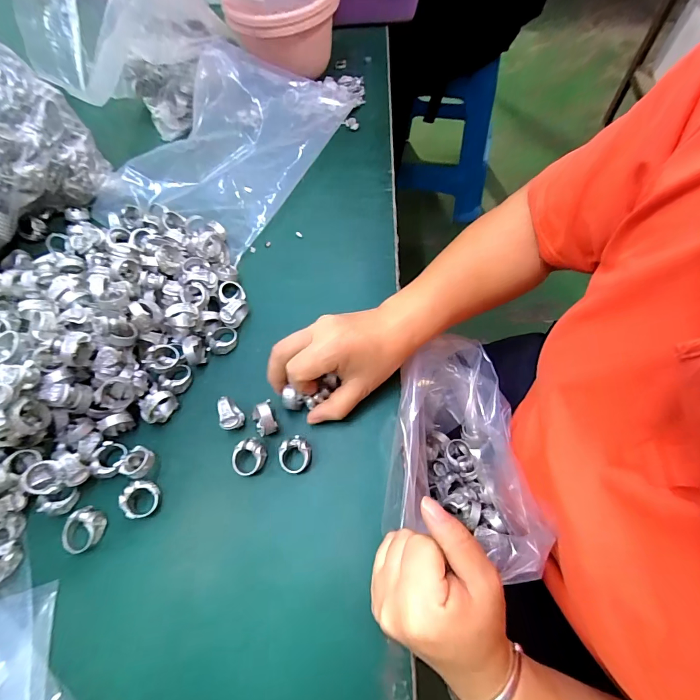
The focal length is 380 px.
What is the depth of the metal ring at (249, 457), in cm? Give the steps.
Edges: (249, 437), (249, 477)
Real span ≈ 3.3 cm
Span in pixels = 477 - 437 = 40 px
Distance = focal length × real span / span in pixels = 380 × 3.3 / 40 = 31.4 cm
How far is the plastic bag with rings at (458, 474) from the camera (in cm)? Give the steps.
Edges: (435, 338), (520, 583)
Real span ≈ 24.1 cm
Span in pixels = √((520 - 435)² + (583 - 338)²) = 259 px
Distance = focal length × real span / span in pixels = 380 × 24.1 / 259 = 35.4 cm
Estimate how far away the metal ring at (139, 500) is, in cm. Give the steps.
Edges: (118, 499), (161, 499)
Real span ≈ 3.5 cm
Span in pixels = 161 - 118 = 43 px
Distance = focal length × real span / span in pixels = 380 × 3.5 / 43 = 30.9 cm
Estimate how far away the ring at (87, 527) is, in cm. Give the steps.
Edges: (83, 507), (83, 553)
Real span ≈ 3.6 cm
Span in pixels = 553 - 507 = 46 px
Distance = focal length × real span / span in pixels = 380 × 3.6 / 46 = 29.7 cm
